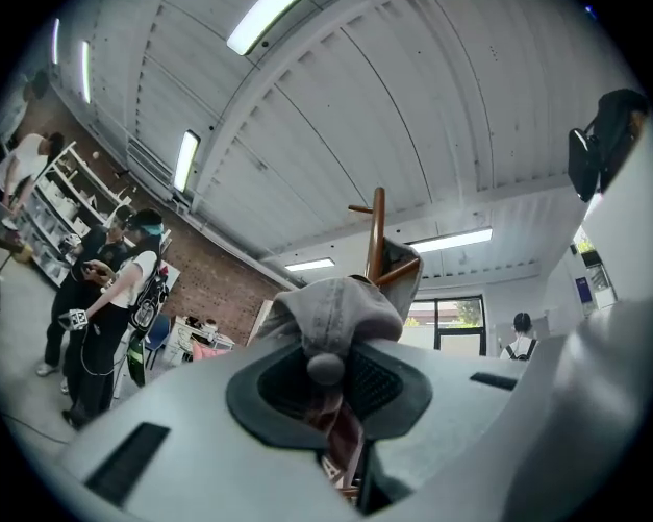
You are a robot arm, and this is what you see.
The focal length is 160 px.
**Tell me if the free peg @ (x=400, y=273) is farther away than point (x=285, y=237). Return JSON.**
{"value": false}

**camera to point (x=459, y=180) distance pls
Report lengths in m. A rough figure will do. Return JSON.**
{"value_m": 1.1}

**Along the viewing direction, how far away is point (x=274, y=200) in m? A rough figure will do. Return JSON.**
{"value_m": 2.2}

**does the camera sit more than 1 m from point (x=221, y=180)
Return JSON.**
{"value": true}

